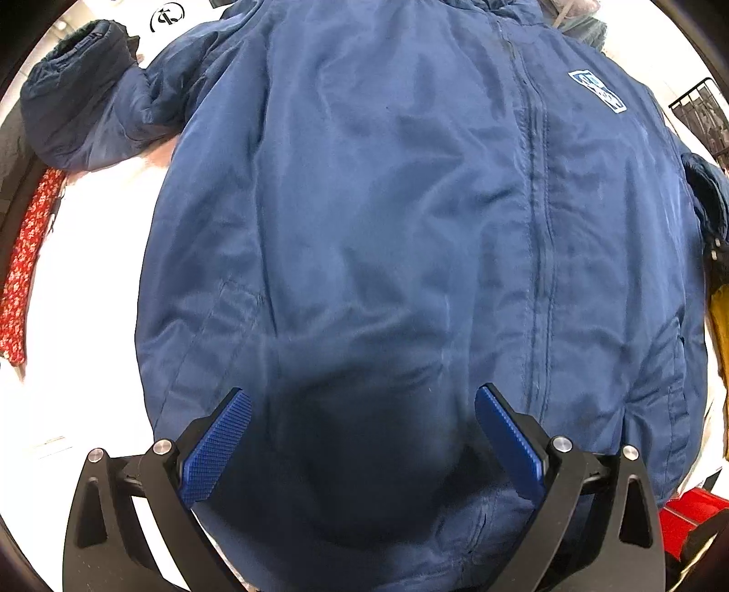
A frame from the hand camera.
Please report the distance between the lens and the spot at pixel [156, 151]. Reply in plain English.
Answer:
17.6 cm.
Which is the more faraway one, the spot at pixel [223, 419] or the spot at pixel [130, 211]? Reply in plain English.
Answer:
That's the spot at pixel [130, 211].
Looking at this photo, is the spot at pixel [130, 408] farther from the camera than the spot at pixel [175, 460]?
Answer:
yes
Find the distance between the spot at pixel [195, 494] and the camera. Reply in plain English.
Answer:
Estimated at 5.7 cm.
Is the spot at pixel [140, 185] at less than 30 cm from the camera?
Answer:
yes
